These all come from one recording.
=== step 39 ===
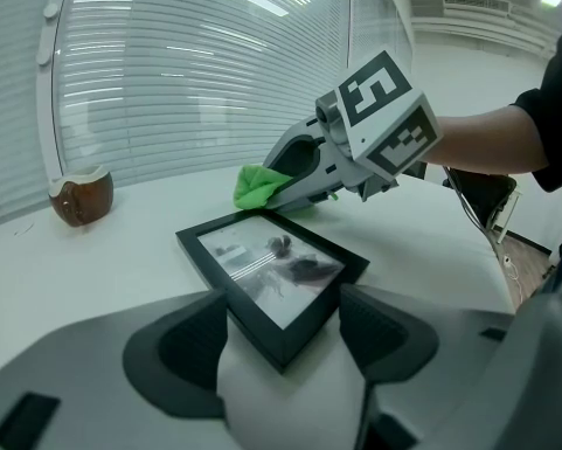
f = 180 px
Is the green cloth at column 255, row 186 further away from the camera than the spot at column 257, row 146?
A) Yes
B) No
B
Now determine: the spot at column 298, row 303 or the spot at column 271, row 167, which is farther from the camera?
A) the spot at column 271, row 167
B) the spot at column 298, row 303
A
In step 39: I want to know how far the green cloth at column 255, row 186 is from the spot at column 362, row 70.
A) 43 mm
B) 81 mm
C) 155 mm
C
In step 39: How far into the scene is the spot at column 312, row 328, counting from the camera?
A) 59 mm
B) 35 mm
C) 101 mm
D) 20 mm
C
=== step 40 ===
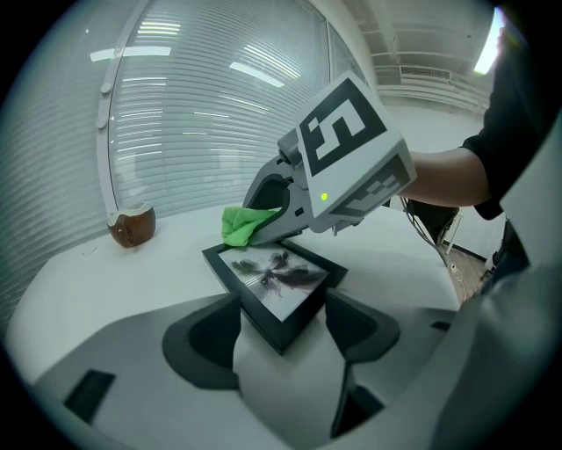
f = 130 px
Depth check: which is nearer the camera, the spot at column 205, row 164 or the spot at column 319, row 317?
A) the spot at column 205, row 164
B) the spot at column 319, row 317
B
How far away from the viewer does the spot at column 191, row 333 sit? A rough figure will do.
27 mm.
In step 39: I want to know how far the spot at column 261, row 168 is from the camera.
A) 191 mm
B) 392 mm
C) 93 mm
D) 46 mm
A
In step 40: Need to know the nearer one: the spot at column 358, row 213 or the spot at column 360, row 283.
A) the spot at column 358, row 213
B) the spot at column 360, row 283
A
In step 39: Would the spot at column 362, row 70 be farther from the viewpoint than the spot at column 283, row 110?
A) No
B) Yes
A
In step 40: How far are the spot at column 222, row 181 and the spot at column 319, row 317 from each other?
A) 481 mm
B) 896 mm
A
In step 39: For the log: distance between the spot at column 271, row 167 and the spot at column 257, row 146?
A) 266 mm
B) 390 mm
B
